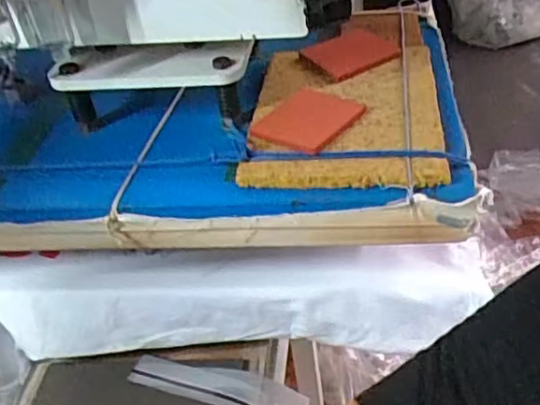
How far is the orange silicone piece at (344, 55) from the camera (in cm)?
67.2
